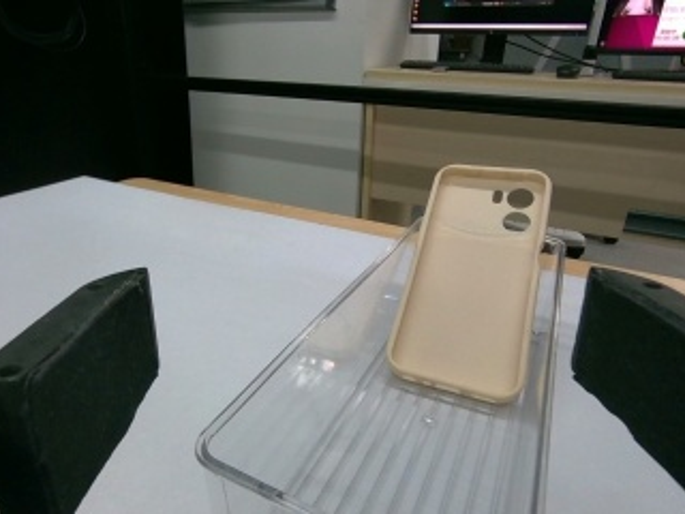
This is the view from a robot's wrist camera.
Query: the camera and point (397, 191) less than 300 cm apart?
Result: yes
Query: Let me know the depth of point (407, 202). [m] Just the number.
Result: 1.618
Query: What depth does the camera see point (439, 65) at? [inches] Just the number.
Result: 62.6
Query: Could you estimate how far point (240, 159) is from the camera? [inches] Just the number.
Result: 71.8
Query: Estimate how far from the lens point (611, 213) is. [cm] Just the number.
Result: 134.9
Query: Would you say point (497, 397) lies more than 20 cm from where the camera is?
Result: yes
